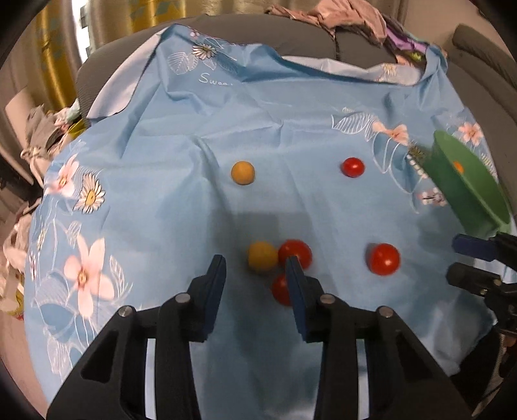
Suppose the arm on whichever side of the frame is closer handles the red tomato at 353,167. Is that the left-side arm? no
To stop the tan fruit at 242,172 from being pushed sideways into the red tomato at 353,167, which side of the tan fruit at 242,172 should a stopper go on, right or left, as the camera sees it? right
